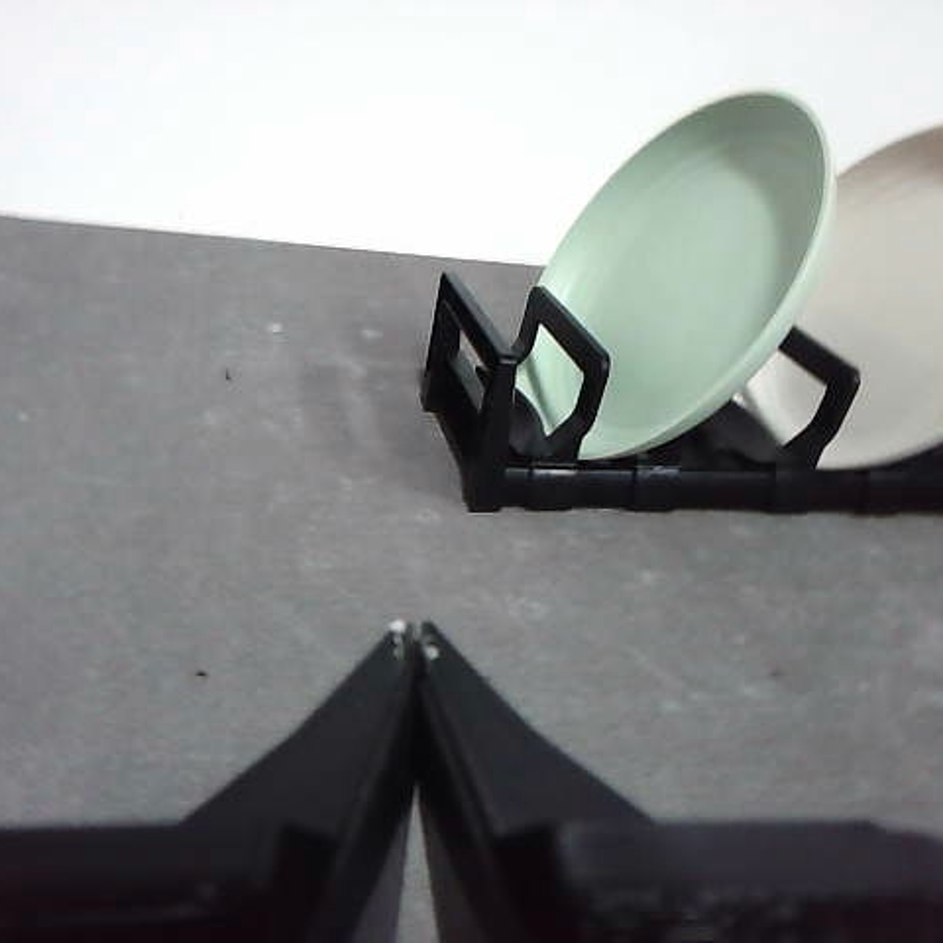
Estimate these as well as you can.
State the gripper-frame displacement from the fingertips to the green plate near (x=678, y=276). Answer in mm. Roughly is fine. Roughly 139 mm to the right, 4 mm up and 360 mm forward.
